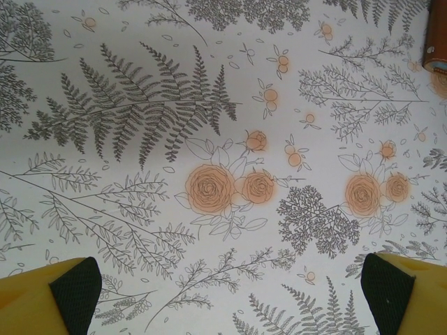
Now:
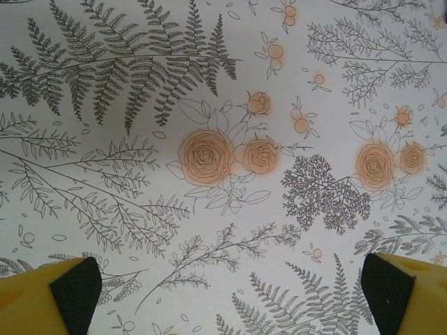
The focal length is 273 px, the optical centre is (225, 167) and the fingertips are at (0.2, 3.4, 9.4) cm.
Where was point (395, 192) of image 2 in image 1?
[382, 219]
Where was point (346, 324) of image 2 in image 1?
out of view
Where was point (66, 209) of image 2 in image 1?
[86, 236]
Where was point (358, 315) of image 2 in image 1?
out of view
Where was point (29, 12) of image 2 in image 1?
[63, 68]
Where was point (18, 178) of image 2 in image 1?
[47, 208]
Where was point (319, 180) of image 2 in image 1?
[311, 208]
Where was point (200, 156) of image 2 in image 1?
[204, 188]
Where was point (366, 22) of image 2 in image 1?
[350, 68]
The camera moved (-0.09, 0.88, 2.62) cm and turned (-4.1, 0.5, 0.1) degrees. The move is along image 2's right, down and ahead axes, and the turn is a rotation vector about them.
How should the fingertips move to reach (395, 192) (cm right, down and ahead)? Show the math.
In image 1: (382, 219)
Lens distortion: small
With the camera's turn undone = (382, 219) rotated by (4.1, -0.5, -0.1) degrees = (377, 199)
Parallax in x = 377 - 395 = -18 px
Pixels from centre = 377 - 225 = 152 px
Depth = (focal length * move right - pixels from centre * move ahead) / parallax = (273 * (-0.09) - 152 * 2.62) / (-18) = (-24.57 - 398.24) / (-18) = -422.81 / (-18) = 23.5 cm
Right of the camera: about 14.8 cm
Down from the camera: about 2.2 cm
From the fingertips = (right, down, depth) - fingertips = (14.8, 2.2, 23.5) - (0.2, 3.4, 9.4) = (14.6, -1.2, 14.1) cm
Between the fingers? no
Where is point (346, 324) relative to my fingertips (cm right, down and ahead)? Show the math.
In image 1: out of view, so can't triangulate
Depth by eye: about 22.0 cm
Right of the camera: about 9.9 cm
Down from the camera: about 12.8 cm
From the fingertips = (right, down, depth) - fingertips = (9.9, 12.8, 22.0) - (0.2, 3.4, 9.4) = (9.7, 9.4, 12.6) cm
Between the fingers? no
